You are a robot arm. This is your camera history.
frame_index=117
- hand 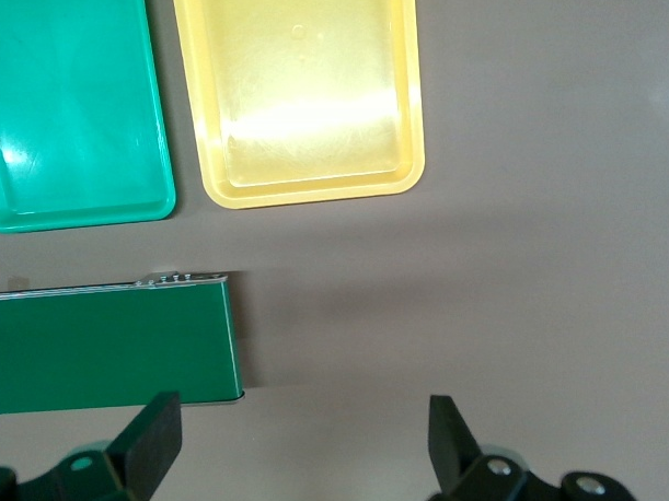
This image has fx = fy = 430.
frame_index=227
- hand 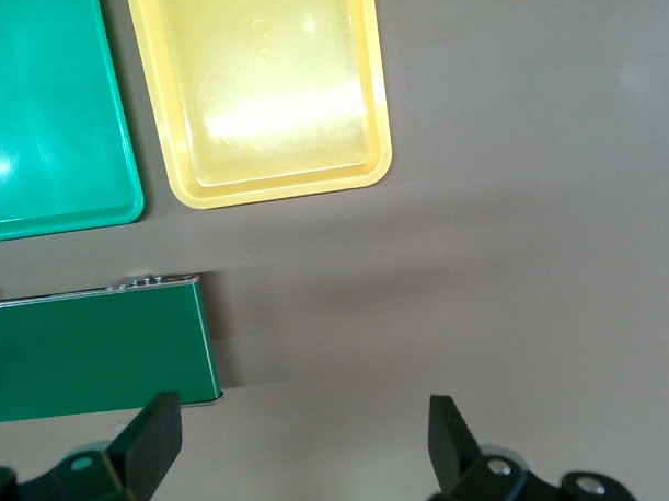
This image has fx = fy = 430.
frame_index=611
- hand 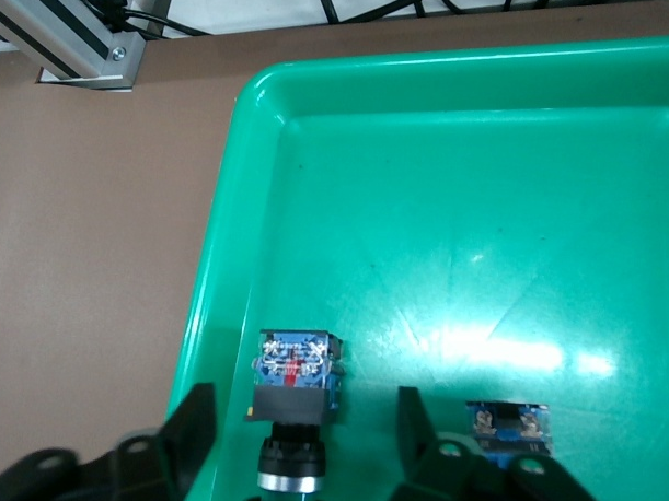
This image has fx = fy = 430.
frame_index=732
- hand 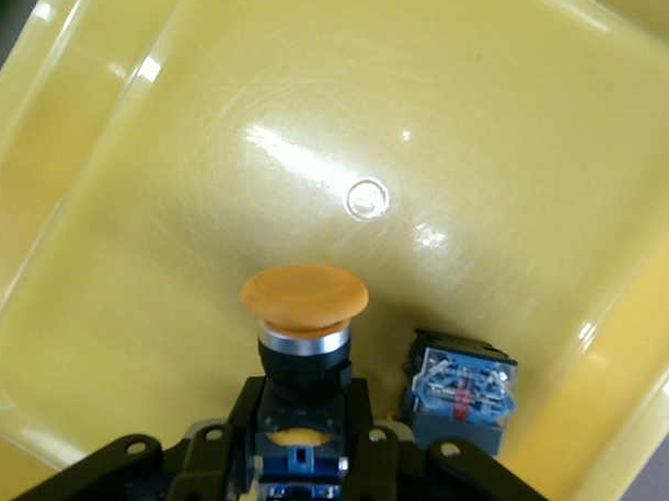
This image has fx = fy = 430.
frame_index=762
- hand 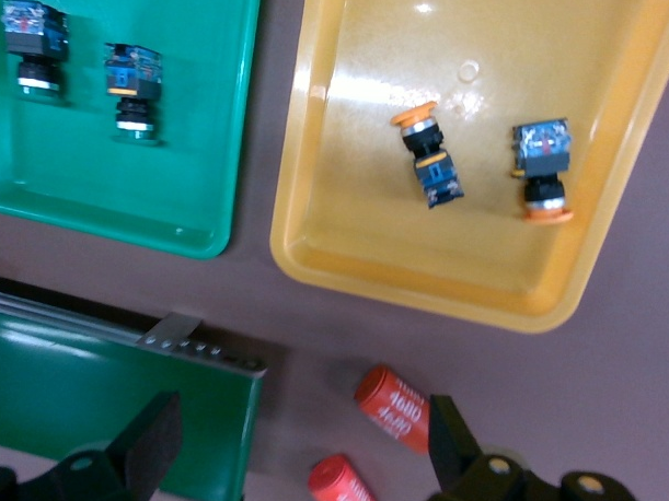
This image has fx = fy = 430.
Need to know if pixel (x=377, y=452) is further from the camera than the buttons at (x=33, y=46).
Yes.
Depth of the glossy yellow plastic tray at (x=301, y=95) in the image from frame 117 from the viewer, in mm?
510 millimeters.
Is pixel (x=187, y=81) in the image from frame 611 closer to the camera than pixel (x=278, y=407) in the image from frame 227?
Yes.
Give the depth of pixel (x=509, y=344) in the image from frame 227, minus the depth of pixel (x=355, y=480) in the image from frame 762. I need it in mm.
130 millimeters.
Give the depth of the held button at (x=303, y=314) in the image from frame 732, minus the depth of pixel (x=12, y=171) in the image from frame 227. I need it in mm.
-404 millimeters.
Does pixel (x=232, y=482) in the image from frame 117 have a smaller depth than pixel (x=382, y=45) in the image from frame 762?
No.
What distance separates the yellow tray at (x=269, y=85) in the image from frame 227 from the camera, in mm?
501 millimeters.
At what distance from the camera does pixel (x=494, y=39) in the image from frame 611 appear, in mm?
240 millimeters.
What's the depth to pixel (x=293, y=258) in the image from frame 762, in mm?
374 millimeters.
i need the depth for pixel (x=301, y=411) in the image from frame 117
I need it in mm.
597 millimeters.
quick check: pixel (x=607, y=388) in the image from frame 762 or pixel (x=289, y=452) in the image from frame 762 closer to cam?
Pixel (x=607, y=388) in the image from frame 762.
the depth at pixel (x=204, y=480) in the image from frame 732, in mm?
92 millimeters.
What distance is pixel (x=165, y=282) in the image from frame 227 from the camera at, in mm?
492 millimeters.
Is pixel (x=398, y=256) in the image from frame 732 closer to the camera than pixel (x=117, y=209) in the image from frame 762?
Yes.
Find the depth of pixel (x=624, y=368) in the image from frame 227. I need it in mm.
569 millimeters.
